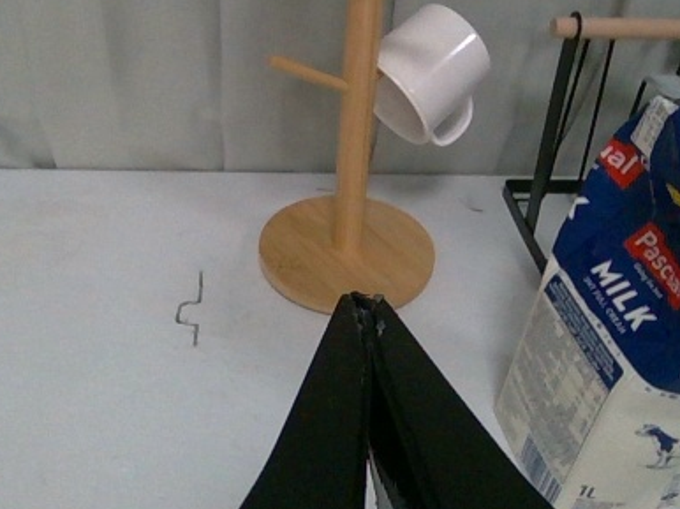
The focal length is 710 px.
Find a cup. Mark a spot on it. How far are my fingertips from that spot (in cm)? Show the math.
Where the fingertips would meet: at (346, 299), depth ≈ 10.2 cm
Cup: at (432, 57), depth ≈ 43.0 cm
Ahead = object depth - fingertip depth = 43.0 - 10.2 = 32.8 cm
Right of the fingertips ≈ 8.1 cm
Down from the fingertips ≈ -7.9 cm
Total distance = √(ahead² + right² + down²) = √(32.8² + 8.1² + (-7.9)²) = 34.7 cm
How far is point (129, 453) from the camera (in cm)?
36.8
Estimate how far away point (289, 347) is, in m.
0.435
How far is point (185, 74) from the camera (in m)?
0.531
